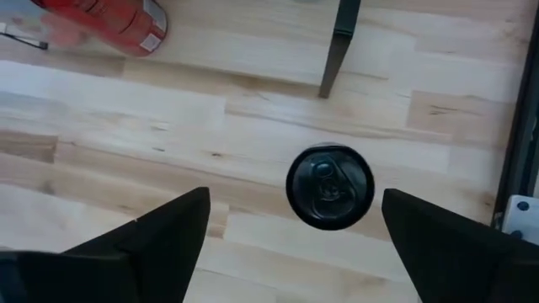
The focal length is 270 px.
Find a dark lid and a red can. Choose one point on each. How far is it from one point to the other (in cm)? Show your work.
Dark lid: pixel (330, 179), depth ≈ 16.7 cm
Red can: pixel (126, 22), depth ≈ 24.5 cm
Difference across the image ≈ 21.4 cm
Depth difference = 24.5 − 16.7 = 7.8 cm
Straight-line distance = √(difference across the image² + depth difference²) = √(21.4² + 7.8²) = 22.8 cm
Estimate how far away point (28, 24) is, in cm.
26.5
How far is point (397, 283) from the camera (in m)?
0.317
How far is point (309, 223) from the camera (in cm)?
17.2
